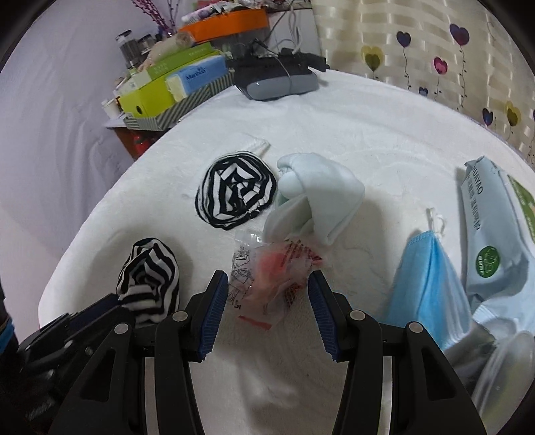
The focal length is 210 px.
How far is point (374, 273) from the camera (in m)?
0.13
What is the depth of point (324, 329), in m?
0.08
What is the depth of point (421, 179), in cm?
16.0
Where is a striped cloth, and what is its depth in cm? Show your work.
Location: (238, 186)
Endpoints: (201, 217), (265, 164)
Apparent span = sqrt((265 - 201)**2 + (217 - 164)**2) = 83 px
Physical span ~ 6.8 cm
Depth = focal length * physical span / apparent span = 210 * 6.8 / 83 = 17.2 cm
